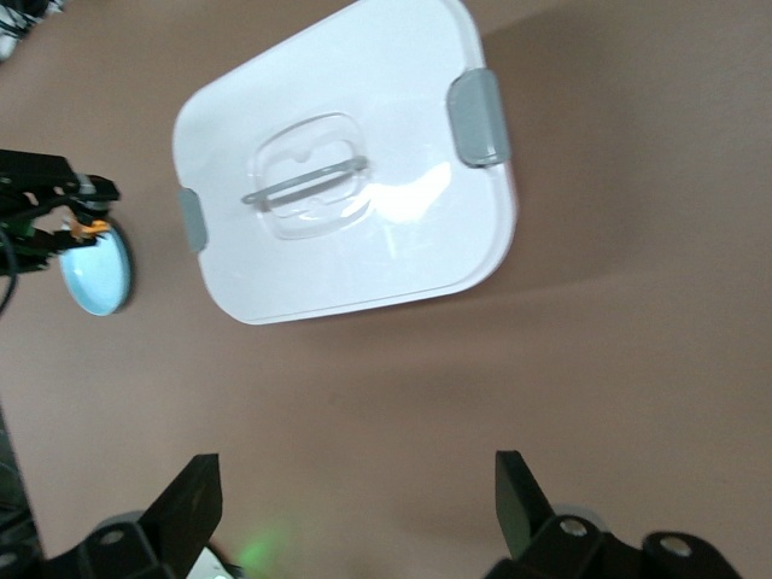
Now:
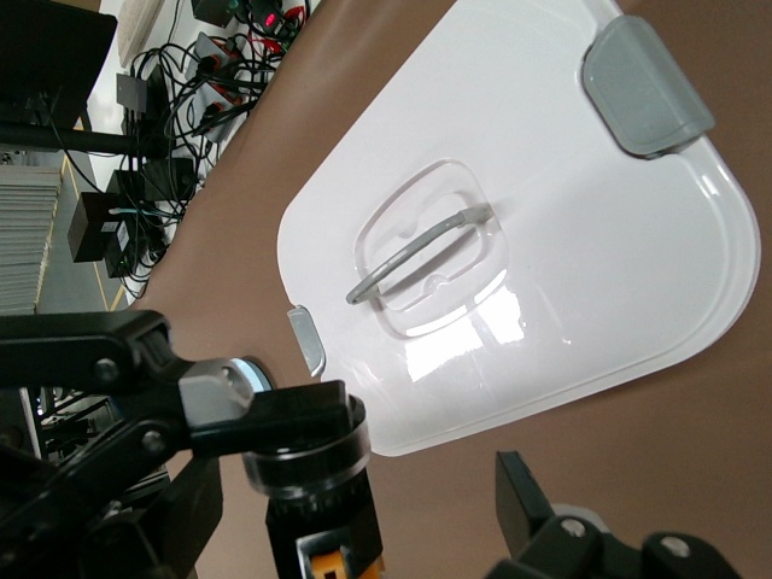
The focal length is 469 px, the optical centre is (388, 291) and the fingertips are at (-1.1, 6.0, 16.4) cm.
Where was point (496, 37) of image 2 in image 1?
[400, 37]
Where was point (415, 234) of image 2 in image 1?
[307, 164]
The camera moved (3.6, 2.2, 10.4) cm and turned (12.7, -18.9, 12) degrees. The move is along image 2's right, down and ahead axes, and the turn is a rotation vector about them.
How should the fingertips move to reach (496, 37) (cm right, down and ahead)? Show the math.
Same point in image 1: (400, 37)
Lens distortion: small
Corrected for the turn = (400, 37) rotated by (-12.7, 18.9, -12) degrees = (511, 138)
Disparity in y = 138 - 37 = 101 px
Pixels from centre = 138 - 291 = -153 px
Depth = (focal length * move down - pixels from centre * move ahead) / disparity = (469 * 2.2 - (-153) * 10.4) / 101 = (1031.8 - (-1591.2)) / 101 = 2623 / 101 = 26.0 cm
Right of the camera ≈ 6.0 cm
Down from the camera ≈ -14.3 cm
Offset = (right, down, depth) - fingertips = (6.0, -14.3, 26.0) - (-1.1, 6.0, 16.4) = (7.1, -20.3, 9.6) cm
Between the fingers? no
